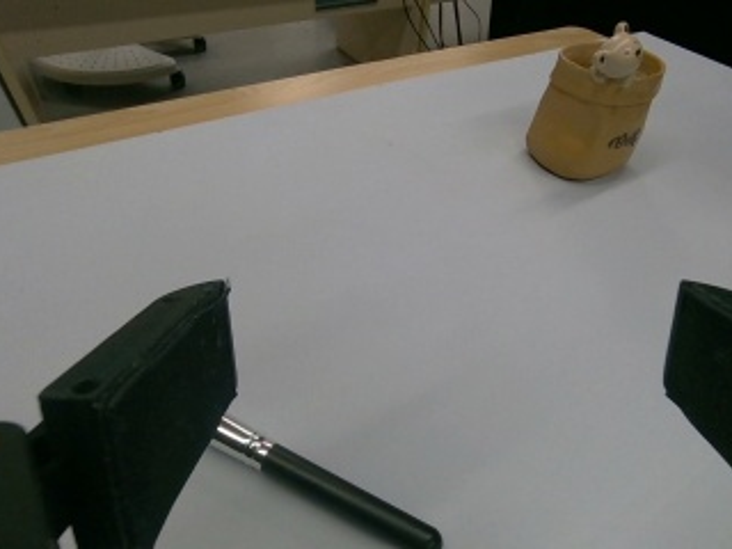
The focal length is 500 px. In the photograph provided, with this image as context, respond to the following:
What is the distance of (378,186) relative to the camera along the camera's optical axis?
0.351 metres

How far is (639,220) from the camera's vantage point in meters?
0.329

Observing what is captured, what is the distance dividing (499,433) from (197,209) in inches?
9.07

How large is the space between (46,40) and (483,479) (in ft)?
4.708

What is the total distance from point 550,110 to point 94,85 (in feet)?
6.181

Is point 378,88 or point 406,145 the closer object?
point 406,145

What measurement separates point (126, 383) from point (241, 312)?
203 millimetres

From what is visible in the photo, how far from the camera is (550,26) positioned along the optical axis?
4.104 feet

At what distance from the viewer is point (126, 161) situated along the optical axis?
14.41 inches

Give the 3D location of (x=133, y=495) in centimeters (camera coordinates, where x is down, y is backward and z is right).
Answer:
(2.9, -6.7, -3.0)

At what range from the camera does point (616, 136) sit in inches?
13.17

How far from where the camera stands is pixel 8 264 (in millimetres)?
288

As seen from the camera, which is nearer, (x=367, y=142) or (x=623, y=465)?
(x=623, y=465)

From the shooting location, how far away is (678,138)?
0.413 meters

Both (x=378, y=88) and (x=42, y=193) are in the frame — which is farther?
(x=378, y=88)

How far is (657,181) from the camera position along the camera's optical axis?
363 mm

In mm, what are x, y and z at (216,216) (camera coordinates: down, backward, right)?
(-37, -323, -95)

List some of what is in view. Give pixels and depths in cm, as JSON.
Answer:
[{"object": "tan pot", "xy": [595, 113], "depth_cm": 32.5}]
